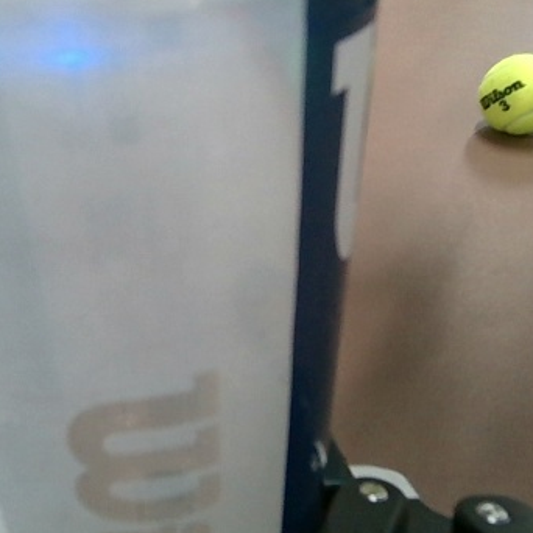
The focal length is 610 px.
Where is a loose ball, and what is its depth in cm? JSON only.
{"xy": [524, 92], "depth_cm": 49.7}
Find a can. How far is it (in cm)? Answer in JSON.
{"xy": [81, 198], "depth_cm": 6.1}
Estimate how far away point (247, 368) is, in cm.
7.7
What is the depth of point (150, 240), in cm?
6.5
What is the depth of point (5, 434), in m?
0.075
